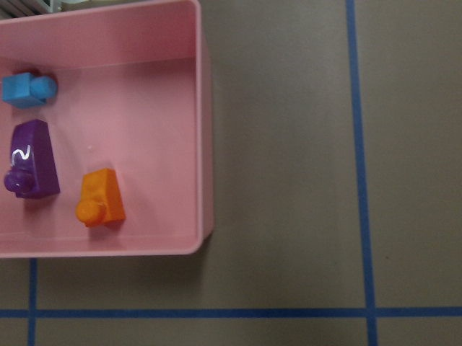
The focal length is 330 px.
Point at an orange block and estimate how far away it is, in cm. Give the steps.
Location: (99, 207)
Opposite edges: (79, 201), (119, 193)
Apparent span = √((119 - 79)² + (201 - 193)²) = 41 px
True span ≈ 4.8 cm
Depth = focal length × true span / apparent span = 330 × 4.8 / 41 = 38.6 cm
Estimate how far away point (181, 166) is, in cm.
39.9
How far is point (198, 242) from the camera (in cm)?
28.6
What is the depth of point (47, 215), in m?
0.415
